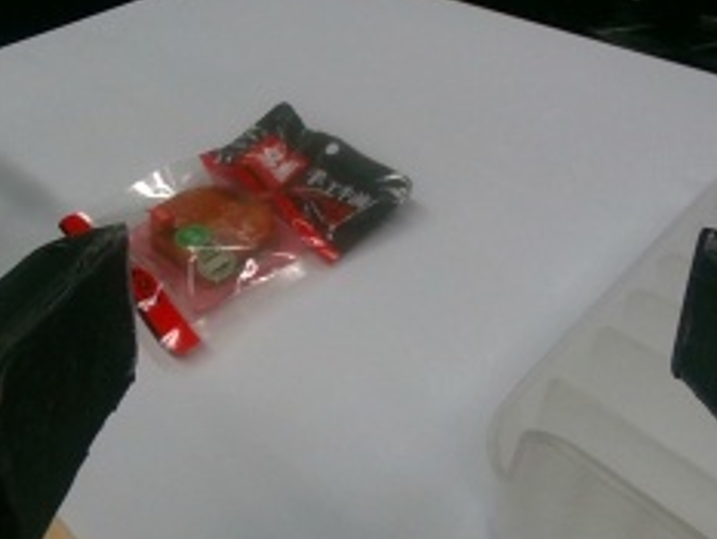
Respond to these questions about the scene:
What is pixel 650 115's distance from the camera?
1.468 ft

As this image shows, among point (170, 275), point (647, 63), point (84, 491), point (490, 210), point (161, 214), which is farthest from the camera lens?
point (647, 63)

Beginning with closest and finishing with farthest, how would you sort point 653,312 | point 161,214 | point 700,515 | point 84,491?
point 700,515
point 84,491
point 653,312
point 161,214

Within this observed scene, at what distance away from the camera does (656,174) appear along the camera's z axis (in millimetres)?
397

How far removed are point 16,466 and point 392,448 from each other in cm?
21.1

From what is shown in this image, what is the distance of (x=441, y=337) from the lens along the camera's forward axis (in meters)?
0.306

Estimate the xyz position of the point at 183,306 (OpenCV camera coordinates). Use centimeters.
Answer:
(-8.1, 1.7, 30.8)

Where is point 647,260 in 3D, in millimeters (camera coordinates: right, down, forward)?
(110, -4, 257)

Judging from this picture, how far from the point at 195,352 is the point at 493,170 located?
0.684ft

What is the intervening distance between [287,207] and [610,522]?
232 millimetres

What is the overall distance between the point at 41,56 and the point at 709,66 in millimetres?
1808

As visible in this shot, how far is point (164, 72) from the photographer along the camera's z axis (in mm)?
506

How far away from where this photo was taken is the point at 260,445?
26.7 cm

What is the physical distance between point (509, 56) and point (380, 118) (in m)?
0.139

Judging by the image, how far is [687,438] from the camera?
0.259 metres

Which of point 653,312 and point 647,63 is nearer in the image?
point 653,312

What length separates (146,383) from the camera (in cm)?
28.9

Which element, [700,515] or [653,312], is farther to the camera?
[653,312]

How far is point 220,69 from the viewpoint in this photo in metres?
0.507

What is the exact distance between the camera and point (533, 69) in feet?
1.636

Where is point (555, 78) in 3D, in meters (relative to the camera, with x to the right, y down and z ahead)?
(0.144, -0.140, 0.487)

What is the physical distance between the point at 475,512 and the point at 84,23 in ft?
1.764

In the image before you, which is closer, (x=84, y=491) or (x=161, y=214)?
(x=84, y=491)
